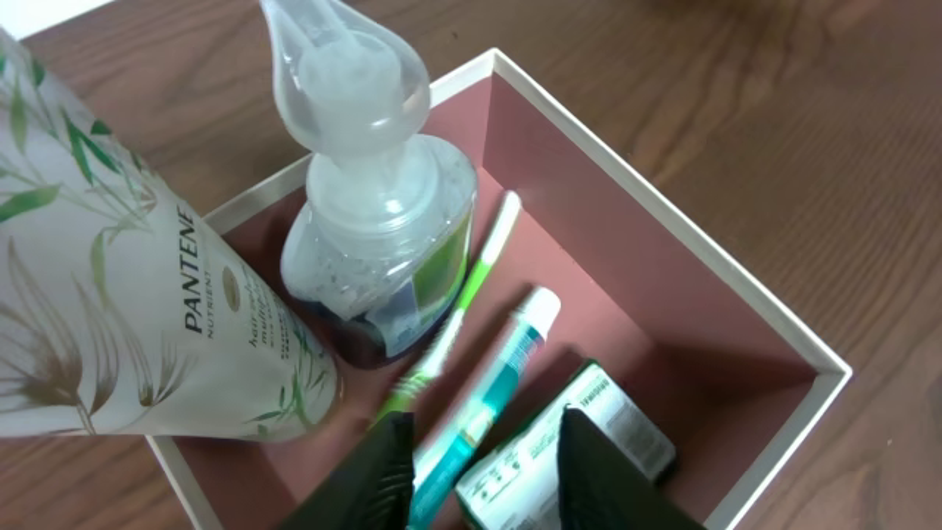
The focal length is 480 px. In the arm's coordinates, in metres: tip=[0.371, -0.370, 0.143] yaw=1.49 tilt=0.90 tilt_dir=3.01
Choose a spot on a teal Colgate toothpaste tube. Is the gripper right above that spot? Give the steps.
Teal Colgate toothpaste tube: pixel (439, 463)
Going straight down, the gripper lands at: (450, 466)
Gap right in the image ~ -0.005 m
Gap up in the image ~ 0.002 m
Image right, in the arm's axes = (cos(yaw), sin(yaw)) = (cos(1.49), sin(1.49)) = (0.081, 0.997)
Image up, in the arm's axes = (-sin(yaw), cos(yaw)) = (-0.997, 0.081)
Move = gap right * image right + gap up * image up = -0.005 * (0.081, 0.997) + 0.002 * (-0.997, 0.081) = (-0.002, -0.005) m
New position = tip + move = (0.371, -0.370) + (-0.002, -0.005) = (0.369, -0.375) m
Length of the move = sqrt((-0.002)**2 + (-0.005)**2) = 0.005 m
Lined up (within 0.02 m)? 0.005 < 0.02, so yes
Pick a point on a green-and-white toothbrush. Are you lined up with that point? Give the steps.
Green-and-white toothbrush: pixel (427, 370)
Going straight down, the gripper lands at: (450, 466)
Gap right in the image ~ -0.013 m
Gap up in the image ~ 0.044 m
Image right, in the arm's axes = (cos(yaw), sin(yaw)) = (cos(1.49), sin(1.49)) = (0.081, 0.997)
Image up, in the arm's axes = (-sin(yaw), cos(yaw)) = (-0.997, 0.081)
Move = gap right * image right + gap up * image up = -0.013 * (0.081, 0.997) + 0.044 * (-0.997, 0.081) = (-0.045, -0.009) m
New position = tip + move = (0.371, -0.370) + (-0.045, -0.009) = (0.326, -0.379) m
Length of the move = sqrt((-0.045)**2 + (-0.009)**2) = 0.046 m
Lined up (within 0.02 m)? 0.046 >= 0.02, so no
